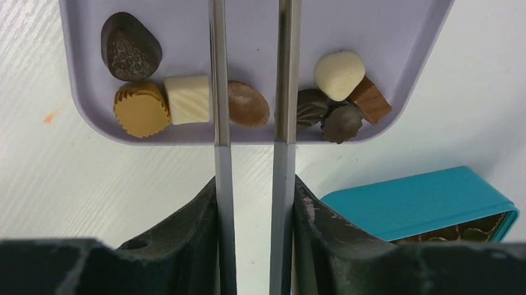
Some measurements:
Is there more horizontal room between the lilac tray seen at x=377, y=2 and the left edge of the photo than between it and the right edge?
A. yes
B. no
A

After turning this image 90 degrees to the left, is the lilac tray seen at x=377, y=2 in the bottom or top half?
A. bottom
B. top
B

